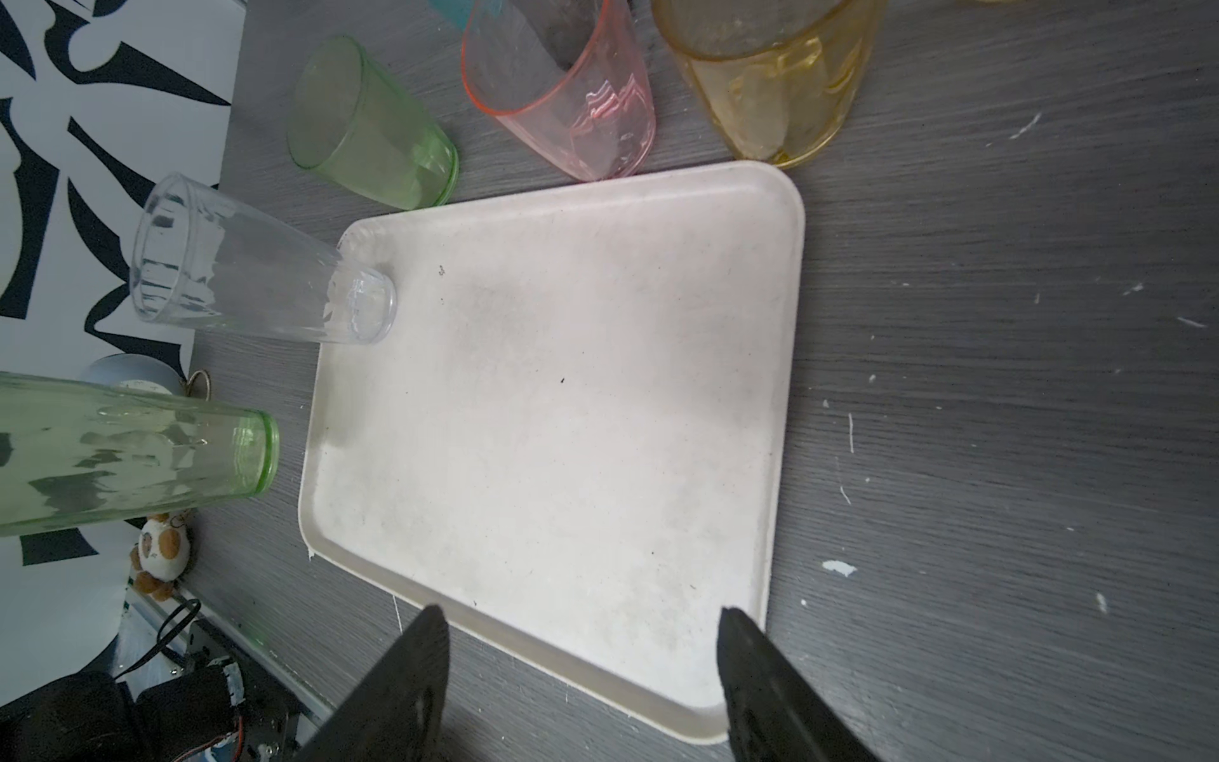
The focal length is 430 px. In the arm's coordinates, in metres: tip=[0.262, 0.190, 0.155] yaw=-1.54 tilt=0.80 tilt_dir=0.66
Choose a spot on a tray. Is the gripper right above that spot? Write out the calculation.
Tray: pixel (543, 451)
Spot straight below the gripper: (736, 533)
Error right in the picture ≈ -0.115 m
Error up in the picture ≈ 0.037 m
Picture right, in the arm's axes = (cos(yaw), sin(yaw)) = (cos(-1.54), sin(-1.54)) = (0.031, -1.000)
Picture up, in the arm's axes = (-sin(yaw), cos(yaw)) = (1.000, 0.031)
Move = error right × picture right + error up × picture up = -0.115 × (0.031, -1.000) + 0.037 × (1.000, 0.031) = (0.033, 0.116) m
New position = tip + move = (0.262, 0.190) + (0.033, 0.116) = (0.295, 0.306) m
Distance to move = √(0.033² + 0.116²) = 0.121 m
Lined up (within 0.02 m)? 0.121 ≥ 0.02, so no
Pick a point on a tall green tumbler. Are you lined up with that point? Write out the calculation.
Tall green tumbler: pixel (366, 136)
Spot straight below the gripper: (736, 533)
Error right in the picture ≈ -0.193 m
Error up in the picture ≈ 0.216 m
Picture right, in the arm's axes = (cos(yaw), sin(yaw)) = (cos(-1.54), sin(-1.54)) = (0.031, -1.000)
Picture up, in the arm's axes = (-sin(yaw), cos(yaw)) = (1.000, 0.031)
Move = error right × picture right + error up × picture up = -0.193 × (0.031, -1.000) + 0.216 × (1.000, 0.031) = (0.210, 0.200) m
New position = tip + move = (0.262, 0.190) + (0.210, 0.200) = (0.472, 0.390) m
Distance to move = √(0.210² + 0.200²) = 0.290 m
Lined up (within 0.02 m)? 0.290 ≥ 0.02, so no
